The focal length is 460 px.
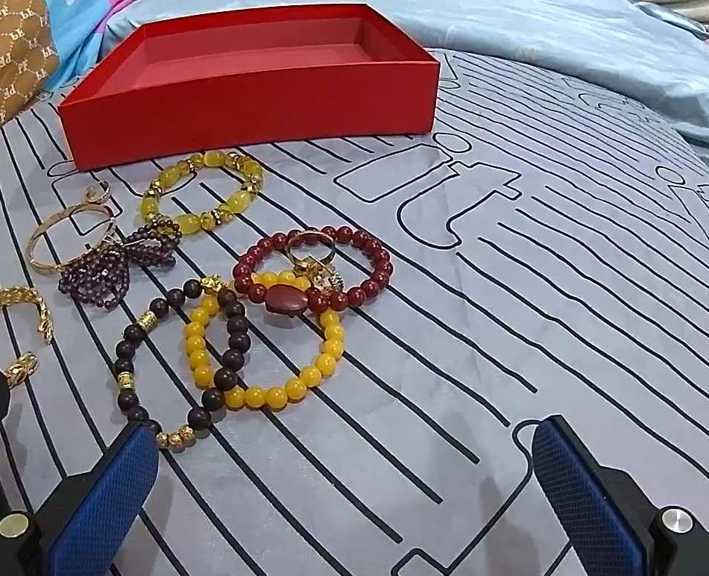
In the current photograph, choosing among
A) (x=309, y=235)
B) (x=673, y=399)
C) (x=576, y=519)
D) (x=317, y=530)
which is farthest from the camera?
(x=309, y=235)

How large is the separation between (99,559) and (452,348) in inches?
5.43

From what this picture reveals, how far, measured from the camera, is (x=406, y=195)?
0.787 ft

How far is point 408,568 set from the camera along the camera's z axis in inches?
4.48

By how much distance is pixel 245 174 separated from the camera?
251 mm

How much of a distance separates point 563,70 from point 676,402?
41.4cm

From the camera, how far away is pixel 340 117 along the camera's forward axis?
26.8 cm

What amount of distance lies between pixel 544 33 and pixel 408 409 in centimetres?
50.1

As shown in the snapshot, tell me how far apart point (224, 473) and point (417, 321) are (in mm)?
92

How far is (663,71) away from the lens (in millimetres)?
436

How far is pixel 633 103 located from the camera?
411 millimetres

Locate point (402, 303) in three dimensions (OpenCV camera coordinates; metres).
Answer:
(0.020, 0.006, 0.188)

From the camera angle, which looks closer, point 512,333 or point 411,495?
point 411,495

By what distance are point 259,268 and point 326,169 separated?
0.084 m

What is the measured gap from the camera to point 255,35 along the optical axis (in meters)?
0.424

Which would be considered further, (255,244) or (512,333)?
(255,244)

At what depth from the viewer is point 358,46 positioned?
439mm

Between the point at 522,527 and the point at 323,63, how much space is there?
1.332 ft

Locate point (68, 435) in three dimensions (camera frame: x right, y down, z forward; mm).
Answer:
(-103, 53, 137)

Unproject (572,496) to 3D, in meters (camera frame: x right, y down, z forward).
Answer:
(0.049, 0.046, 0.088)

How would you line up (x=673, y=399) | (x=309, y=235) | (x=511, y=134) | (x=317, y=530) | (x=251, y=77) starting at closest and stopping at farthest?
(x=317, y=530)
(x=673, y=399)
(x=309, y=235)
(x=251, y=77)
(x=511, y=134)

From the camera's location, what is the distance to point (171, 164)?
0.866 ft

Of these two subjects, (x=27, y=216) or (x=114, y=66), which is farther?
(x=114, y=66)
